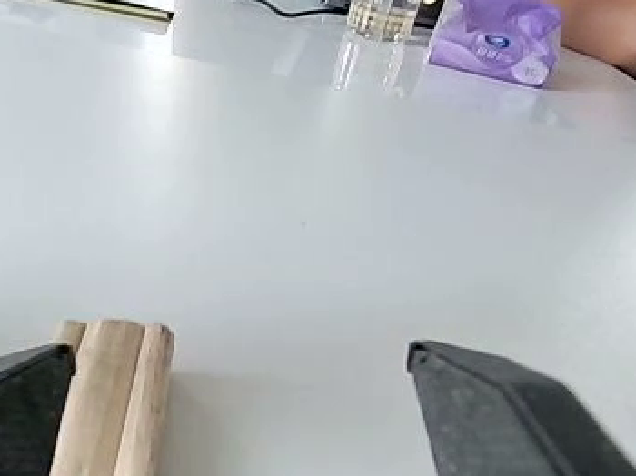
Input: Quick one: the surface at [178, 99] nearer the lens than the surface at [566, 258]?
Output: No
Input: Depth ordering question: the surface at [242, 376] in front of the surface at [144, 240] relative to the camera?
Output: Yes
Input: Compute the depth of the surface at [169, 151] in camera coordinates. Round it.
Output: About 32 centimetres
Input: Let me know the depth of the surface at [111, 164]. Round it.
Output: About 29 centimetres
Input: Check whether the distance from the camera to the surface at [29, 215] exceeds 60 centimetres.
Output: No
